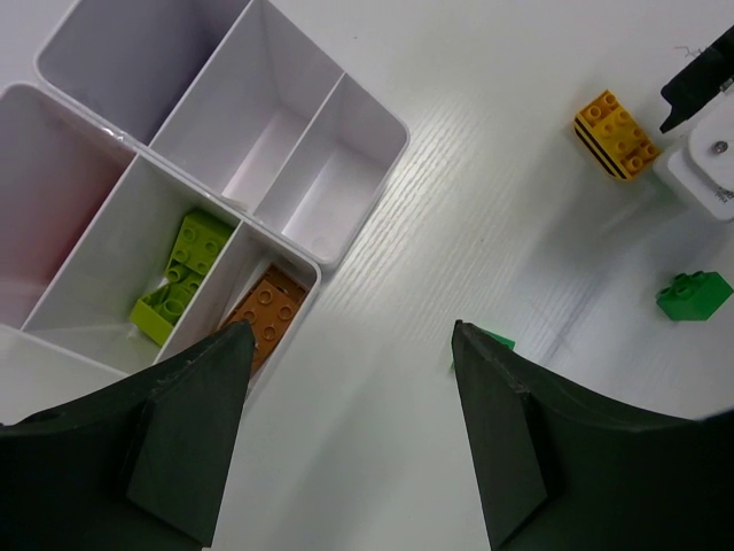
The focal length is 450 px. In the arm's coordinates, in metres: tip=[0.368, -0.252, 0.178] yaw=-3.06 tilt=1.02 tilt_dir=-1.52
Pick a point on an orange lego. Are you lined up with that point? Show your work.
Orange lego: at (271, 304)
Spot straight below the gripper: (348, 337)
Offset right in the picture ≈ -0.050 m
Offset up in the picture ≈ 0.020 m
Picture right, in the arm's axes = (cos(yaw), sin(yaw)) = (cos(-3.06), sin(-3.06)) = (-0.997, -0.082)
Picture up, in the arm's axes = (-sin(yaw), cos(yaw)) = (0.082, -0.997)
Move = offset right × picture right + offset up × picture up = -0.050 × (-0.997, -0.082) + 0.020 × (0.082, -0.997) = (0.051, -0.016) m
Goal = tip + move = (0.368, -0.252) + (0.051, -0.016) = (0.419, -0.268) m
Distance to move = √(0.051² + (-0.016)²) = 0.053 m
Lined up (within 0.02 m)? 0.053 ≥ 0.02, so no
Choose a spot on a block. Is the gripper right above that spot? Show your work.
Block: at (692, 299)
Spot straight below the gripper: (348, 337)
Offset right in the picture ≈ 0.237 m
Offset up in the picture ≈ 0.024 m
Picture right, in the arm's axes = (cos(yaw), sin(yaw)) = (cos(-3.06), sin(-3.06)) = (-0.997, -0.082)
Picture up, in the arm's axes = (-sin(yaw), cos(yaw)) = (0.082, -0.997)
Move = offset right × picture right + offset up × picture up = 0.237 × (-0.997, -0.082) + 0.024 × (0.082, -0.997) = (-0.234, -0.043) m
Goal = tip + move = (0.368, -0.252) + (-0.234, -0.043) = (0.134, -0.295) m
Distance to move = √((-0.234)² + (-0.043)²) = 0.238 m
Lined up (within 0.02 m)? 0.238 ≥ 0.02, so no
